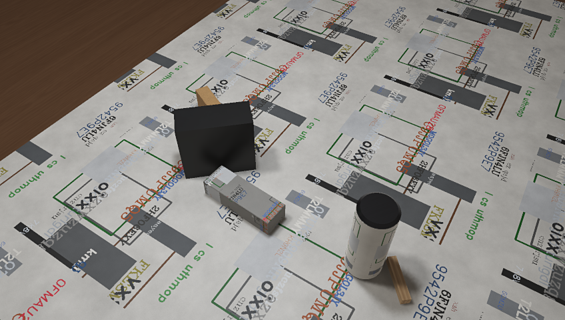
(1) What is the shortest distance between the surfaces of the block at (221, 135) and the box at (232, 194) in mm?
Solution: ~7 mm
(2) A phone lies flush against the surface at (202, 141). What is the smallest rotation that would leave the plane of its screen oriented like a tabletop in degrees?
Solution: ~90 deg
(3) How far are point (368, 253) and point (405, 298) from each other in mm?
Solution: ~88 mm
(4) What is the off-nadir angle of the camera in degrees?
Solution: ~42 deg
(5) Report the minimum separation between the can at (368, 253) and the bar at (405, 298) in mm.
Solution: ~7 mm
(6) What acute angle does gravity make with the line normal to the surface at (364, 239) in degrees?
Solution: ~90 deg
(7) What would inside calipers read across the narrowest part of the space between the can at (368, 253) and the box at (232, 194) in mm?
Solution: ~107 mm
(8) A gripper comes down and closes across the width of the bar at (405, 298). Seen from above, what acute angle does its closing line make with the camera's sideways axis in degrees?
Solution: ~9 deg
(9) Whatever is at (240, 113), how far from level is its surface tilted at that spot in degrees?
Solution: ~0 deg
